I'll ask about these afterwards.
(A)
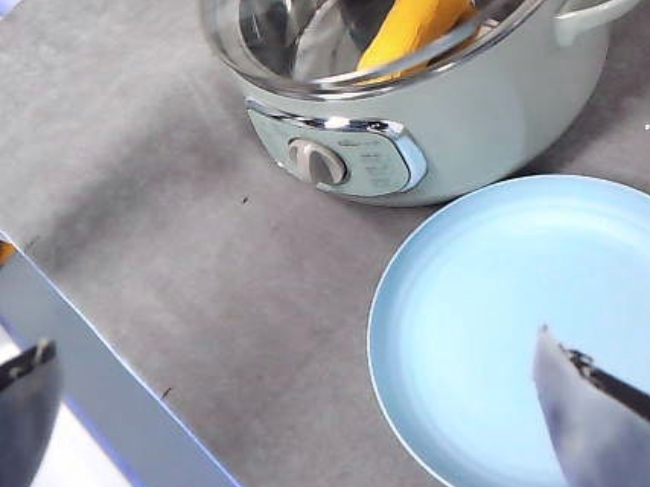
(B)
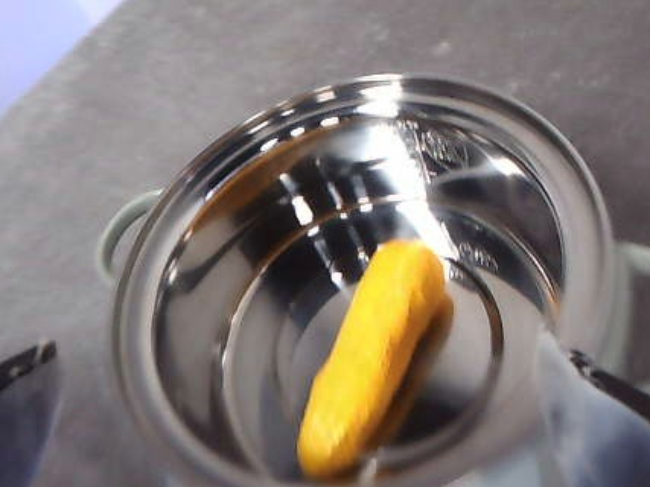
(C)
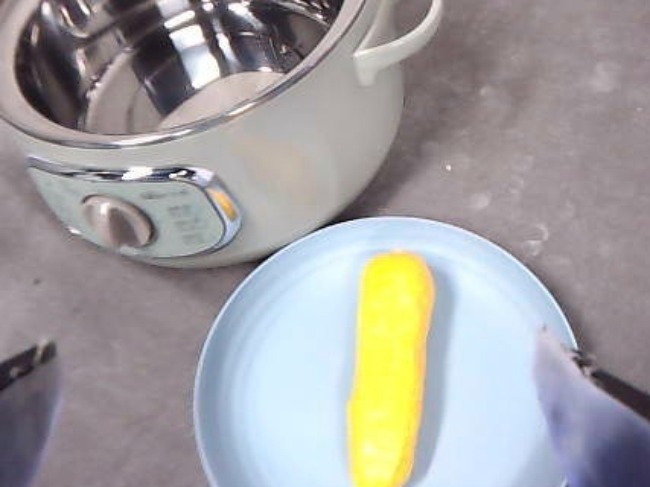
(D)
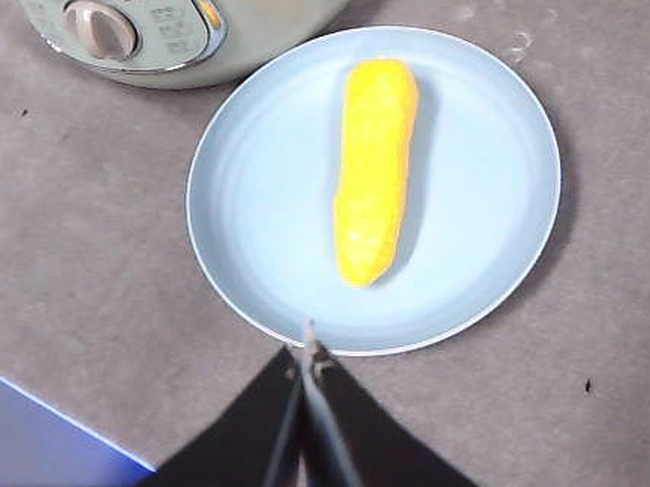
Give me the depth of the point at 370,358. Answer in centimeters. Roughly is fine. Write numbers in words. thirty-five centimetres
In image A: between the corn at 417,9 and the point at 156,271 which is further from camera the point at 156,271
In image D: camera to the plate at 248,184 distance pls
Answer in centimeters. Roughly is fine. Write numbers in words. forty centimetres
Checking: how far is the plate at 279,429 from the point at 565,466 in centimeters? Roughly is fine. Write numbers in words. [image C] twenty-seven centimetres
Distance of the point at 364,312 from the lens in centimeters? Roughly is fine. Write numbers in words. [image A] forty-six centimetres
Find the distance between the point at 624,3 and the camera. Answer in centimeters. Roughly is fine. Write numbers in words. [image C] fifty-one centimetres
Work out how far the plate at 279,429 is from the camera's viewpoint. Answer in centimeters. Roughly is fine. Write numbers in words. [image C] thirty-seven centimetres
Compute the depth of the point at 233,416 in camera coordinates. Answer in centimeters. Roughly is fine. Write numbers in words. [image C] thirty-eight centimetres
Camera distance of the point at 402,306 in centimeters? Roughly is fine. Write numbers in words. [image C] thirty-six centimetres
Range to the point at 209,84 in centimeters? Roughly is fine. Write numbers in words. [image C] fifty-one centimetres
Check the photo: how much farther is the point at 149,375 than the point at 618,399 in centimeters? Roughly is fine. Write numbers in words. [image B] twenty-two centimetres
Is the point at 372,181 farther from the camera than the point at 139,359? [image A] no
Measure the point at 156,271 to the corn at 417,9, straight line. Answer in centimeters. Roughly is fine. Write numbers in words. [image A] twenty-eight centimetres
